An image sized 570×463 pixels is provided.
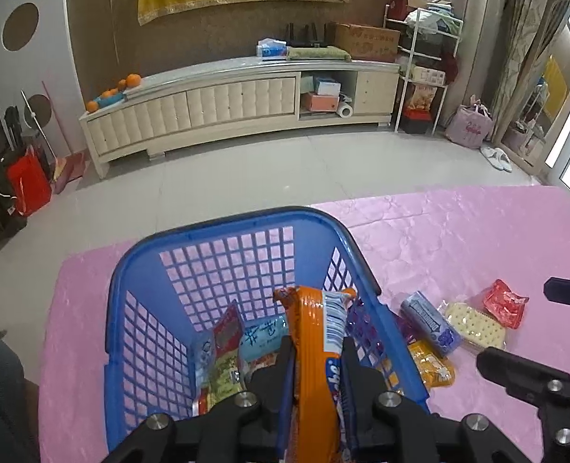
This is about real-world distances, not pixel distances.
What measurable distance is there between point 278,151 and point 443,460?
1.413 m

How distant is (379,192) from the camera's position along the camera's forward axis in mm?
1176

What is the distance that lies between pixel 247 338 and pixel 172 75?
1.430 meters

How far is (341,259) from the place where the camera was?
0.659ft

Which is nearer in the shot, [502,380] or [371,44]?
[502,380]

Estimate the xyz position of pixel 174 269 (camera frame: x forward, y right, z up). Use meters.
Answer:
(0.222, -0.091, -0.029)

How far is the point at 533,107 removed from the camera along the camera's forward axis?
1.614 meters

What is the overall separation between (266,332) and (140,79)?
1450 millimetres

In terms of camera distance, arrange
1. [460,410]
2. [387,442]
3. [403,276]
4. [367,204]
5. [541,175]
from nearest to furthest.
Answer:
[387,442], [460,410], [403,276], [367,204], [541,175]

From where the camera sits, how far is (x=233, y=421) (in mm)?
60

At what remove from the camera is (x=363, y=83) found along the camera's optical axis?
1.387 m

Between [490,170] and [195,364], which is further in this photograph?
[490,170]

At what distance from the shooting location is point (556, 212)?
0.435m

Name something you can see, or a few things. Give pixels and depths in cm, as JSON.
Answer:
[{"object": "blue basket", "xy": [236, 226], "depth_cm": 21.6}, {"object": "orange packet", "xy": [316, 367], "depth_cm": 8.6}]

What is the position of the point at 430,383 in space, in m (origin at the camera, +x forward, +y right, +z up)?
(0.224, 0.140, -0.145)

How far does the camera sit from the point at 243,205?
1.111 m

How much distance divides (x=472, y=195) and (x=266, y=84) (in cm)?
114.8

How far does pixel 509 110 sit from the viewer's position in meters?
1.434
